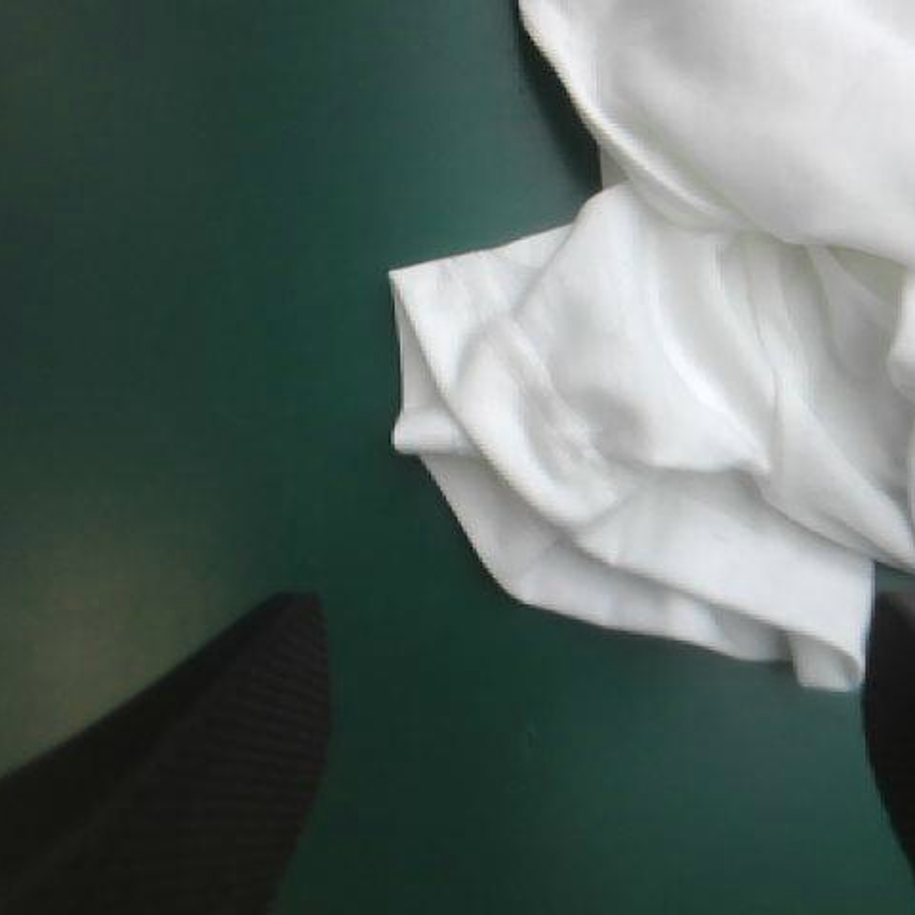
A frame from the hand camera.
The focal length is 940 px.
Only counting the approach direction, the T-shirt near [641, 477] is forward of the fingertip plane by 12 cm.
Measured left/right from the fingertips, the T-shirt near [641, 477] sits 1 cm right.
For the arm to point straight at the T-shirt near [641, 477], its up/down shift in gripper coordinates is 3 cm down.
